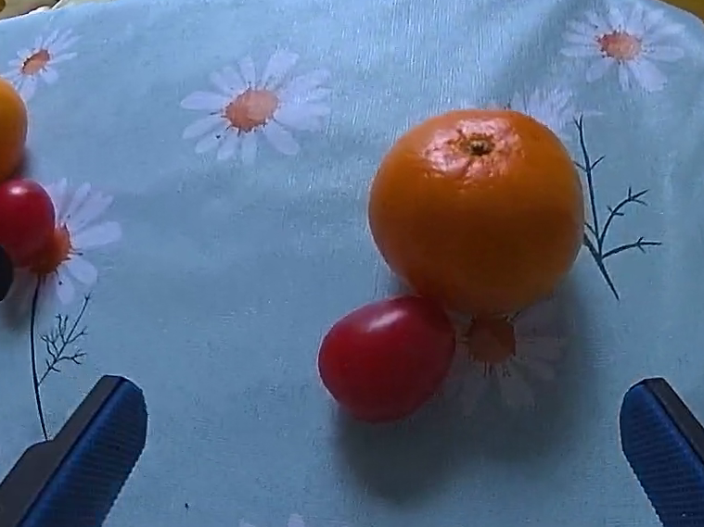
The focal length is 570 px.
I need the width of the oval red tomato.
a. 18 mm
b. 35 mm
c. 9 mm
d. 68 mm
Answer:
b
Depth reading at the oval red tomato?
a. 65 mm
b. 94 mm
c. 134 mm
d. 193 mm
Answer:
c
